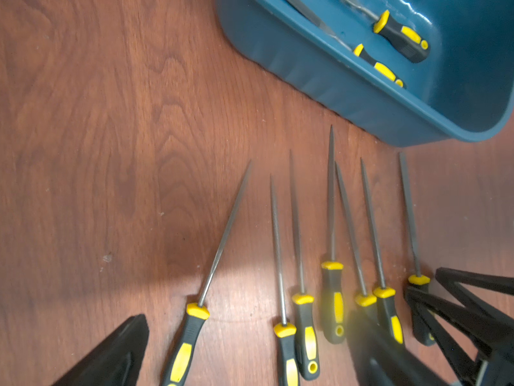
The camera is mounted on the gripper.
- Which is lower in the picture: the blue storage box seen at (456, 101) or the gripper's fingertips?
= the gripper's fingertips
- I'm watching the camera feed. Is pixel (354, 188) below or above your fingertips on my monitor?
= above
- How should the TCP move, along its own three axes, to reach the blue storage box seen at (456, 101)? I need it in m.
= right 0.193, up 0.071, forward 0.156
